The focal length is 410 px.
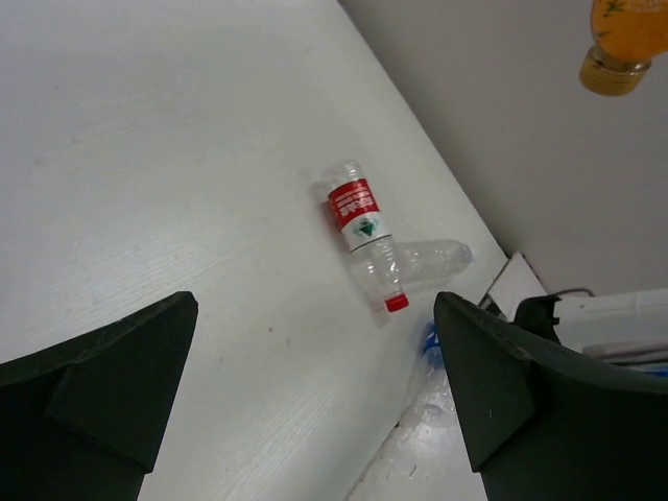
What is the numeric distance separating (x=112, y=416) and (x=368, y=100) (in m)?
0.768

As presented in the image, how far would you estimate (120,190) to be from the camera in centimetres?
43.7

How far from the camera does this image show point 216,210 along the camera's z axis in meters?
0.498

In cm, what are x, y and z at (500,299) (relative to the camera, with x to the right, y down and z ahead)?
(31.8, 8.3, 79.0)

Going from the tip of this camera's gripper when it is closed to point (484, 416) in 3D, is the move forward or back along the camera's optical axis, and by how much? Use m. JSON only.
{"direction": "back", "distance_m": 0.045}

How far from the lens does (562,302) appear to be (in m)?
0.594

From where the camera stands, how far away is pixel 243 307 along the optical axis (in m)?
0.475

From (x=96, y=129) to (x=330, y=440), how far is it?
17.39 inches

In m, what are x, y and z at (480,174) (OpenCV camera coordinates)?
(0.315, -0.178, 0.889)

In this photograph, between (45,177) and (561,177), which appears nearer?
(45,177)

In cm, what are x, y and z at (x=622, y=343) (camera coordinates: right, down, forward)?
(38.7, 11.9, 54.7)

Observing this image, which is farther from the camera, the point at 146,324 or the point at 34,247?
the point at 34,247

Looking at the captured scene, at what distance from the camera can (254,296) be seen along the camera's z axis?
1.601ft

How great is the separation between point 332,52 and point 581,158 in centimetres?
50.9

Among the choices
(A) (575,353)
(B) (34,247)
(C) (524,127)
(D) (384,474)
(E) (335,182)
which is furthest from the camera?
(C) (524,127)

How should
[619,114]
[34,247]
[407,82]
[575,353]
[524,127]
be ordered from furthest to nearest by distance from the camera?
1. [407,82]
2. [524,127]
3. [619,114]
4. [34,247]
5. [575,353]

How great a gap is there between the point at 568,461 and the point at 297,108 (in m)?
0.649

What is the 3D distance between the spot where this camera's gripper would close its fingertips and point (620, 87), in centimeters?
28.9

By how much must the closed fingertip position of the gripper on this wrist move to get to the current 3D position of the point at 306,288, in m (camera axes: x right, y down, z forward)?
(-0.034, 0.026, 0.388)

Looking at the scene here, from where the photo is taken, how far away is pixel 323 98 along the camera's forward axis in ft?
2.281

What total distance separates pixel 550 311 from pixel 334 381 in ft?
1.102

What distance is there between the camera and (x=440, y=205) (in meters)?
0.795

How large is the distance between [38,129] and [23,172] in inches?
2.06

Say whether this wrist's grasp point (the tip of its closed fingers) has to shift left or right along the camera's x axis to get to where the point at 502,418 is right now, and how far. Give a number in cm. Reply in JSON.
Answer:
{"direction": "right", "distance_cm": 4.4}

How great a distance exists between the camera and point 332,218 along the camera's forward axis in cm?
60.8

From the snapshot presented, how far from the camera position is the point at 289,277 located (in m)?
0.527

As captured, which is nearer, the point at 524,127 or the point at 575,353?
the point at 575,353
